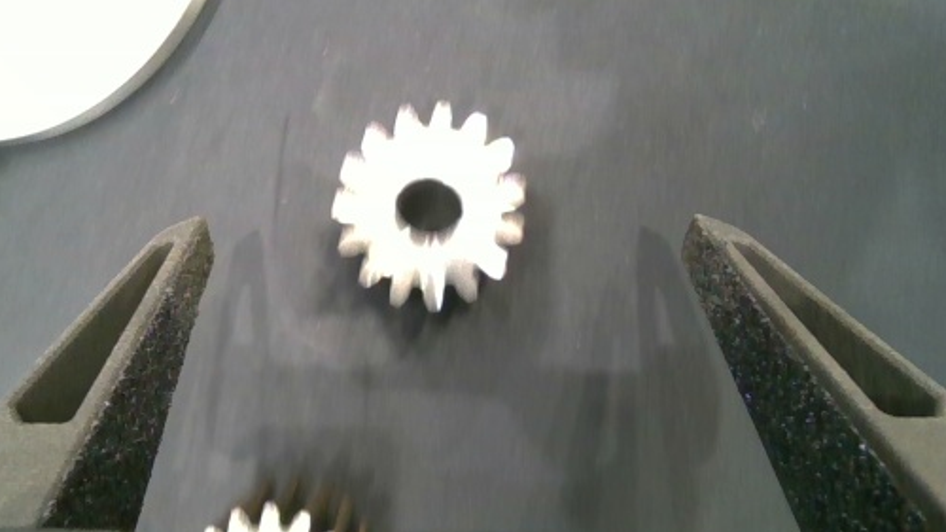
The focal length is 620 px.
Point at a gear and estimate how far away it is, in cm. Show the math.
Location: (430, 241)
Endpoints: (343, 185), (523, 230)
Size in the image = √((523 − 343)² + (230 − 185)²) = 186 px
Actual size ≈ 4.1 cm
Depth = focal length × actual size / size in the image = 620 × 4.1 / 186 = 13.7 cm
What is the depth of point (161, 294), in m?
0.101
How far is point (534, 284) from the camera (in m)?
0.157
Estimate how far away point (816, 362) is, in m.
0.084
